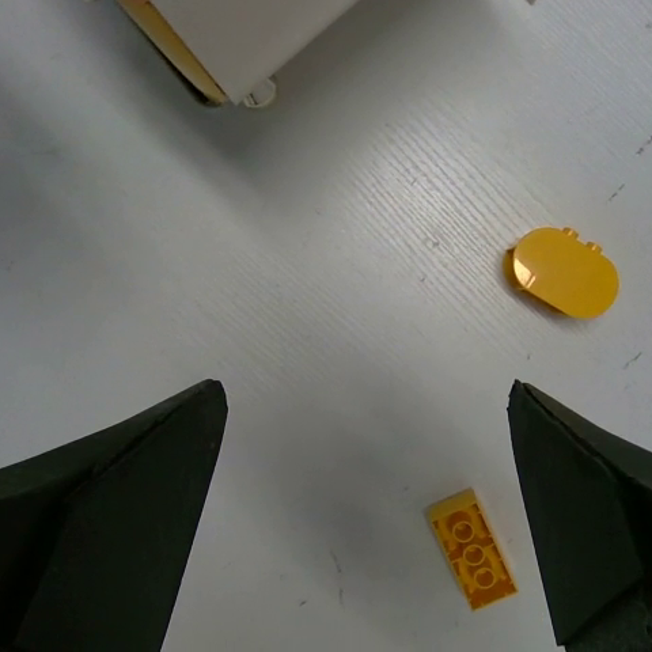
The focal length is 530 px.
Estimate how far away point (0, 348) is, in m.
0.34
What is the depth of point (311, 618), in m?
0.35
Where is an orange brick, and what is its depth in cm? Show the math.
Position in the image: (470, 563)
Edge pixels: (447, 497), (494, 602)
Size in pixels = √((494 - 447)² + (602 - 497)²) = 115 px
True size ≈ 6.9 cm
Depth = focal length × true size / size in pixels = 530 × 6.9 / 115 = 31.8 cm
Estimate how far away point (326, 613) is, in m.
0.35
